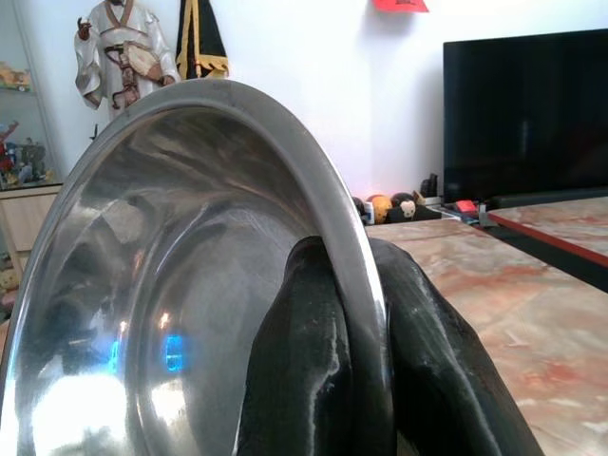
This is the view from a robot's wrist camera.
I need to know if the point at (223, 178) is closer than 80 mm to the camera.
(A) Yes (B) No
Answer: (B)
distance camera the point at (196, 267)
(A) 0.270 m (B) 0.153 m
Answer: (B)
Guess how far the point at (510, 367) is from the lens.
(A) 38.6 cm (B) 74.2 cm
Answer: (A)
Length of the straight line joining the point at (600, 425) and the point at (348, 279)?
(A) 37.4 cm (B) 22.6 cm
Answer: (A)
